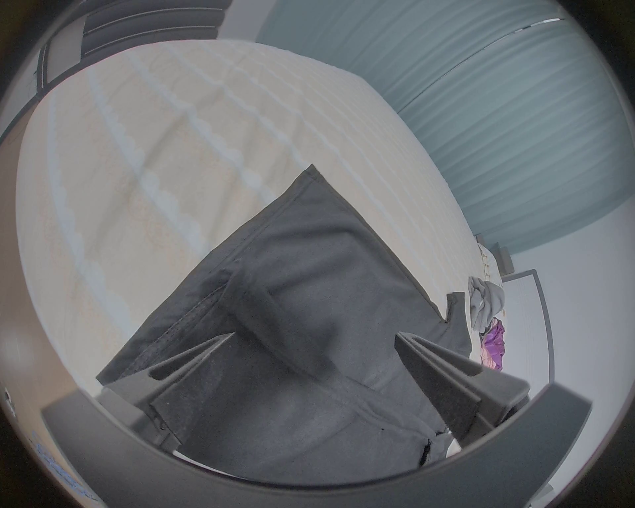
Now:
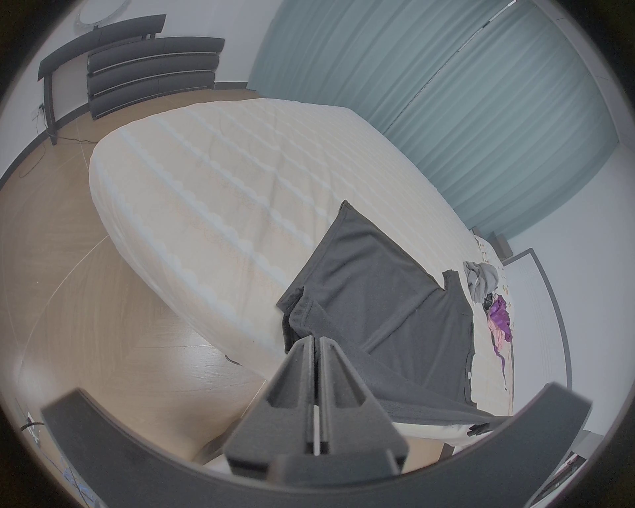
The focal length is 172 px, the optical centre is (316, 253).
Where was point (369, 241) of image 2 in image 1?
[343, 246]
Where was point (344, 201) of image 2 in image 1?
[310, 167]
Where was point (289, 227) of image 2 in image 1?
[165, 207]
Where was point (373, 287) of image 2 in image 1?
[328, 342]
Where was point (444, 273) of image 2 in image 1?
[449, 296]
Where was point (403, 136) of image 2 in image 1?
[420, 121]
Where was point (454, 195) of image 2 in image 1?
[464, 195]
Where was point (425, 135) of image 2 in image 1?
[444, 124]
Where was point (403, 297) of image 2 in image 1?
[385, 350]
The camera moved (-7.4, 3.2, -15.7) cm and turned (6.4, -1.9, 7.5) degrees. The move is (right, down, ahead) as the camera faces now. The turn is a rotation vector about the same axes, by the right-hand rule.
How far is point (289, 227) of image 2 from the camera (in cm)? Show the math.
Same point in image 1: (165, 207)
Lens distortion: too large to triangulate
Depth ≈ 26.7 cm
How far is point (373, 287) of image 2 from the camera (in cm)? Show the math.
Same point in image 1: (328, 342)
Lens distortion: small
With the camera's turn undone = (328, 342) rotated by (-6.4, 1.9, -7.5) degrees = (348, 365)
Shift in y = 365 - 287 = 78 px
Pixels from centre = 365 - 253 = 112 px
Depth = (focal length · move down - pixels from centre · move ahead) / shift = (172 · 3.2 - 112 · (-15.7)) / 78 = (550.4 - (-1758.4)) / 78 = 2308.8 / 78 = 29.6 cm
